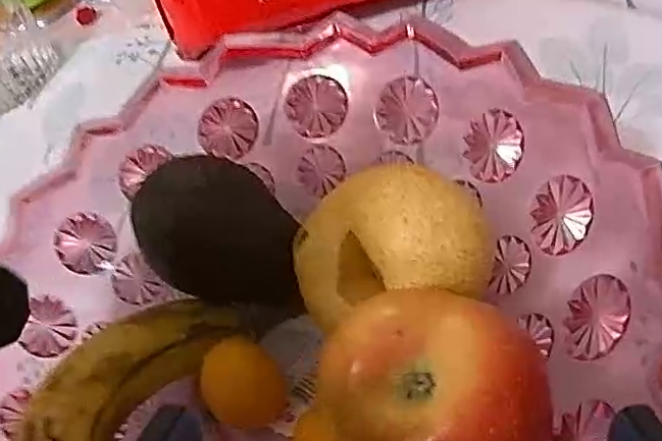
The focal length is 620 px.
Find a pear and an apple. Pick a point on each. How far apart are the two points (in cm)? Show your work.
Pear: pixel (402, 236), depth: about 20.0 cm
Apple: pixel (433, 404), depth: about 15.5 cm
Difference across the image: about 4.4 cm
Depth difference = 20.0 - 15.5 = 4.5 cm
Distance = sqrt(difference across the image^2 + depth difference^2) = sqrt(4.4^2 + 4.5^2) = 6.3 cm
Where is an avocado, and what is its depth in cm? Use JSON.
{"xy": [213, 231], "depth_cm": 23.0}
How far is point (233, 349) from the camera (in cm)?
22.6
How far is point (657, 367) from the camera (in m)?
0.163
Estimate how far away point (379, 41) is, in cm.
25.9
